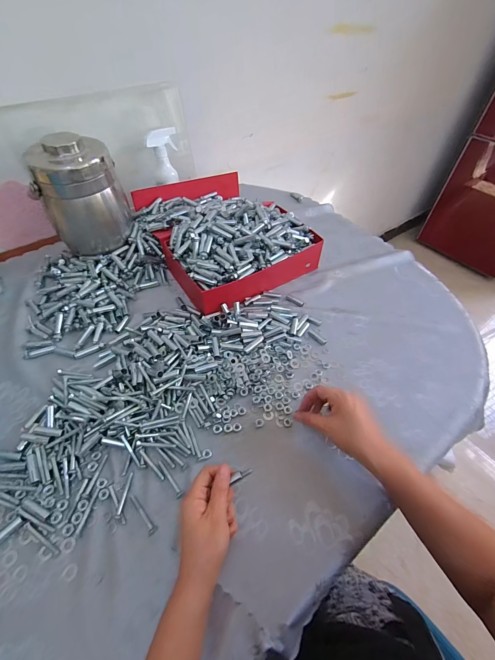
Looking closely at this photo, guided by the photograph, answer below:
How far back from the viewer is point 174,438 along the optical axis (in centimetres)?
43.4

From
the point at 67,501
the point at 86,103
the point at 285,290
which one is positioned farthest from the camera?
the point at 86,103

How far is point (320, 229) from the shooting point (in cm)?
79.9

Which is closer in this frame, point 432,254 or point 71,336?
point 71,336

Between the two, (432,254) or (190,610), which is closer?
(190,610)

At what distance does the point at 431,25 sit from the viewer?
3.922 feet

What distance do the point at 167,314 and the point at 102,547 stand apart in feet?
1.22

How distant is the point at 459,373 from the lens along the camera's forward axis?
52.0cm

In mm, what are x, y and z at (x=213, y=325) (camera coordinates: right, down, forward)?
(-64, -8, 555)

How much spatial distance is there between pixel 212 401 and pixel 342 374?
0.23 m

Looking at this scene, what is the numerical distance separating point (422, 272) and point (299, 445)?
1.727ft

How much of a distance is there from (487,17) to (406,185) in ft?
2.46

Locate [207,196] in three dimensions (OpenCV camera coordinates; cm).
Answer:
(-10.9, -35.9, 79.3)

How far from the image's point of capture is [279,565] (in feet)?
1.16

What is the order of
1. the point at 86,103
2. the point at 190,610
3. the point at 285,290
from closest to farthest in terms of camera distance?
the point at 190,610, the point at 285,290, the point at 86,103

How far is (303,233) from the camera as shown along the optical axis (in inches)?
25.51

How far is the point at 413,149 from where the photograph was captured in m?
1.68

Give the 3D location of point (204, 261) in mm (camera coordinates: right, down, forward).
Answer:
(-81, -128, 550)

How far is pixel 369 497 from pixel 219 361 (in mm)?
296

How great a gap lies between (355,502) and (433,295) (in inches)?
19.08

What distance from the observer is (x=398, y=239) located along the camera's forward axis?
2148 millimetres

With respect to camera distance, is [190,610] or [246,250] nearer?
[190,610]

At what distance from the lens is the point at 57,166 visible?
533mm
